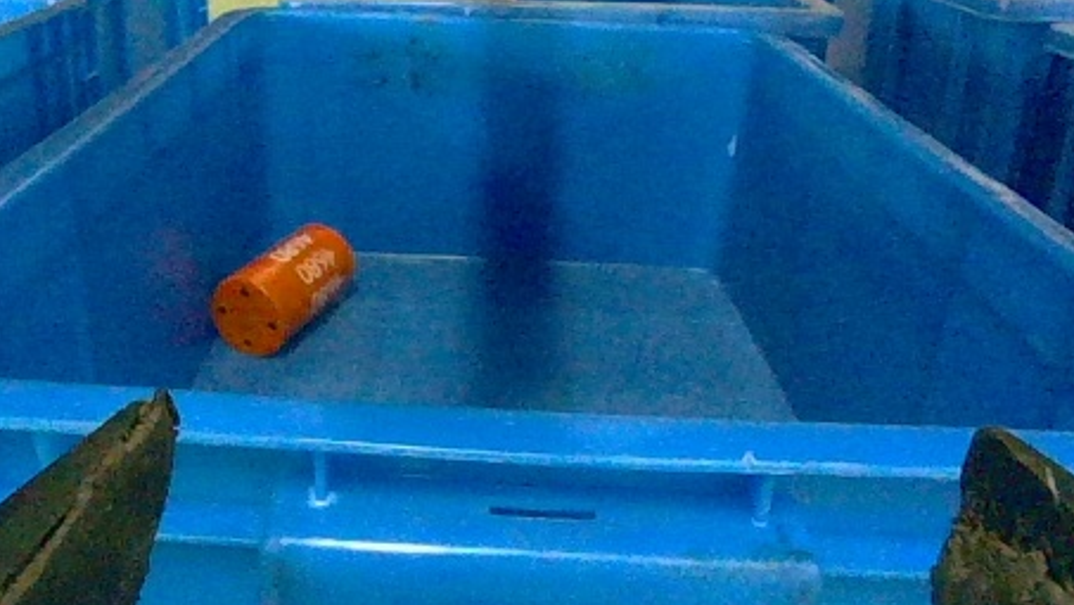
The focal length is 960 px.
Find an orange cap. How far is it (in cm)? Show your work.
Pixel: (283, 285)
Endpoints: (256, 256), (312, 321)
Size in the image = √((312 - 256)² + (321 - 256)²) = 86 px
Physical size ≈ 4.6 cm
Distance from the camera = focal length × physical size / size in the image = 960 × 4.6 / 86 = 51.3 cm
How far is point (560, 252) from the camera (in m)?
0.607
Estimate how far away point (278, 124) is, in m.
0.586
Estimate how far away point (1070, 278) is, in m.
0.261
